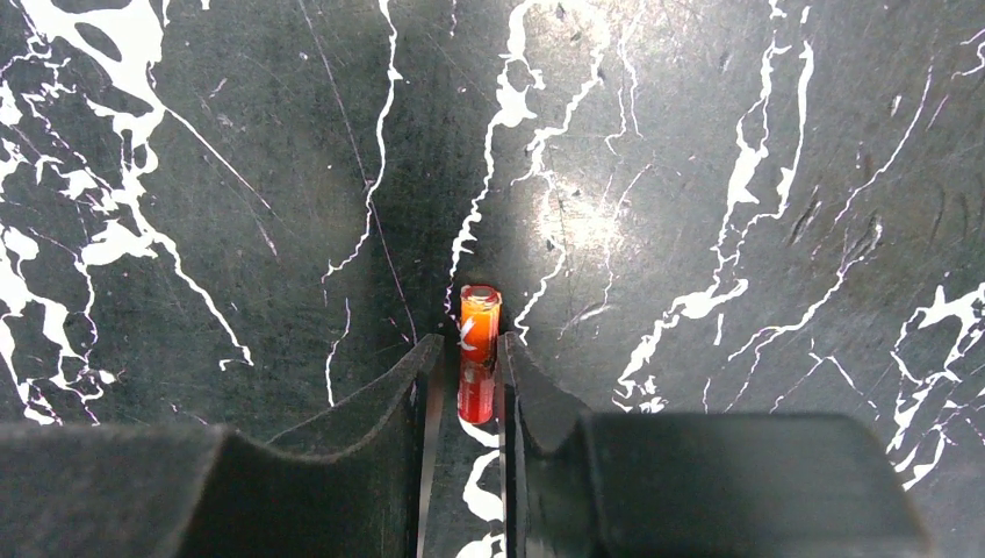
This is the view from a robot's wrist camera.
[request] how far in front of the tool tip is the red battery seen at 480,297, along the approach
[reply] 6 millimetres
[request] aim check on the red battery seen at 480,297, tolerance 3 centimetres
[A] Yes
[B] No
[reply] [A] Yes
